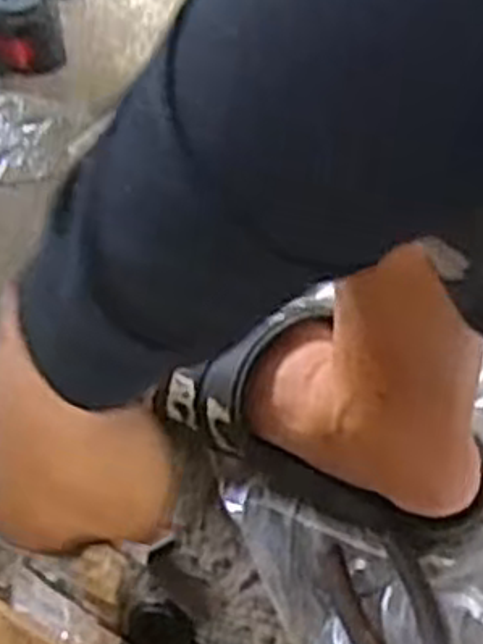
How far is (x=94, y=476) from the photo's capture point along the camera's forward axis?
0.387 metres

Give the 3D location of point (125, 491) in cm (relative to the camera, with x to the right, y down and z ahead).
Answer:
(-4.3, 6.2, 39.4)

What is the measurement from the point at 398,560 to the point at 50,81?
41.9 centimetres

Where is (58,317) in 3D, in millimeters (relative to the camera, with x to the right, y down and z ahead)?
(-56, -1, 330)

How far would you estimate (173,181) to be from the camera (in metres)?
0.291

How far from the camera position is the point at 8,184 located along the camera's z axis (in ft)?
2.519

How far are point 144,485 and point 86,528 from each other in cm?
2.9

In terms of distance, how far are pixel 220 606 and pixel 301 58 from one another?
470mm

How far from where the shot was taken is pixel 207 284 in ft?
0.995

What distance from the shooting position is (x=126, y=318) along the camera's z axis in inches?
12.35

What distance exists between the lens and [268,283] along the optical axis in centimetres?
30.4

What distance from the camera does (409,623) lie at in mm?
635

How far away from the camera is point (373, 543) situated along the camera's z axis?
26.14 inches

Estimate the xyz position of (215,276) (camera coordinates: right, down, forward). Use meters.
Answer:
(-0.007, -0.013, 0.301)

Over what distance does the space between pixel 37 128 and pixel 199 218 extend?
51.2cm

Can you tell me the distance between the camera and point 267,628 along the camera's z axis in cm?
65.5
